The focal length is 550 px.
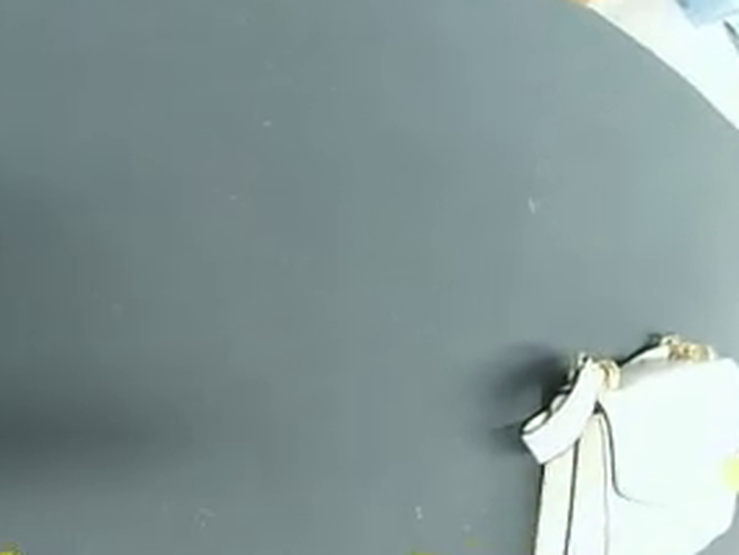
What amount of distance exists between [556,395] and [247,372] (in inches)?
7.67

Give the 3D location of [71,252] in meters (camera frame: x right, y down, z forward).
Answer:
(-0.113, -0.013, 0.190)

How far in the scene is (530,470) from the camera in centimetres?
30.1

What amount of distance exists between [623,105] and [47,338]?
44.9 centimetres

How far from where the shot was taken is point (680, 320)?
1.378ft

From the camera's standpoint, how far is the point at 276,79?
24.9 centimetres

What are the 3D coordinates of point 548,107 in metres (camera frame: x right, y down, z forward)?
(0.128, -0.118, 0.354)

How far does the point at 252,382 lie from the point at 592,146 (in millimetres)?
301

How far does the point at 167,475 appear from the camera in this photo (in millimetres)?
197

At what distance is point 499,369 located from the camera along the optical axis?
0.294 metres

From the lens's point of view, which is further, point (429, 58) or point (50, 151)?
point (429, 58)

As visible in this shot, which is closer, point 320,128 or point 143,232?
point 143,232

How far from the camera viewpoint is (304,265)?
0.791ft

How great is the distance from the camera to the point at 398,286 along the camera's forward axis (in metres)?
0.265

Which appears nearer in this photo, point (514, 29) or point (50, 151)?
point (50, 151)

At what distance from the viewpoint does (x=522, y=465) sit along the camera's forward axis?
298mm

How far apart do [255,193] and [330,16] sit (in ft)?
0.378
